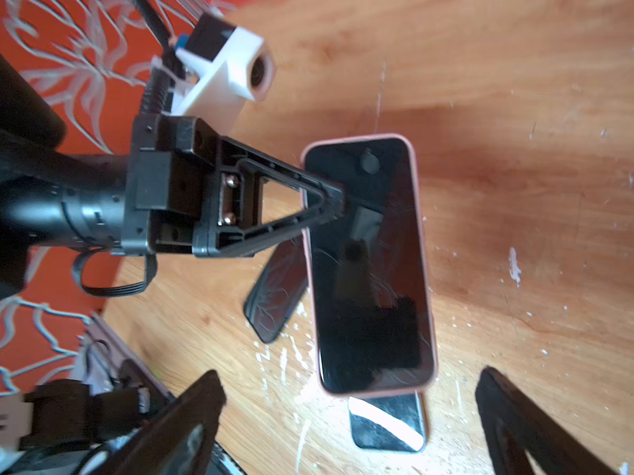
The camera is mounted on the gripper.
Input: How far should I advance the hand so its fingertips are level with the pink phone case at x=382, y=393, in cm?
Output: around 3.9 cm
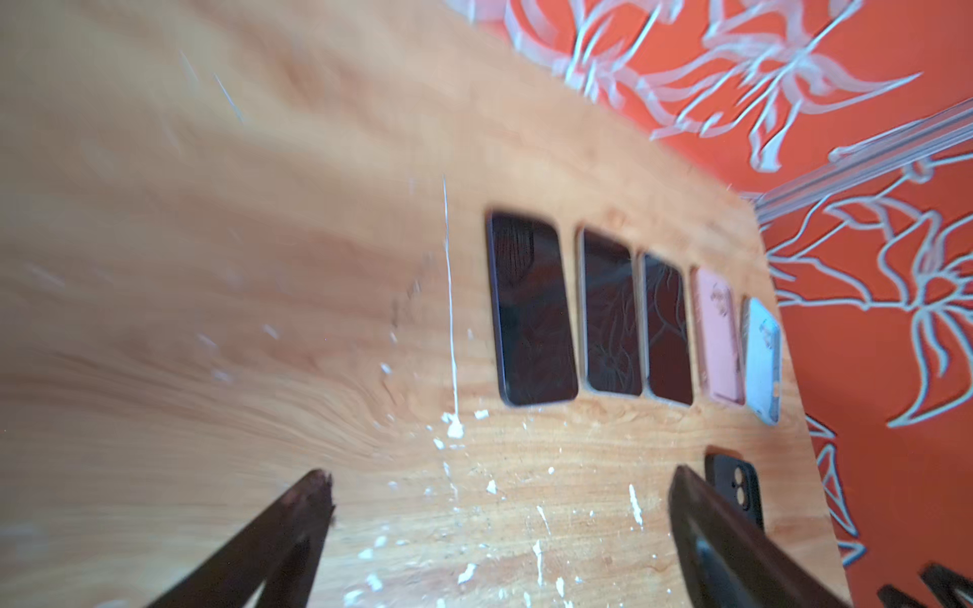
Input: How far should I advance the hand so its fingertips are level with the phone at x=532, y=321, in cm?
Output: around 17.2 cm
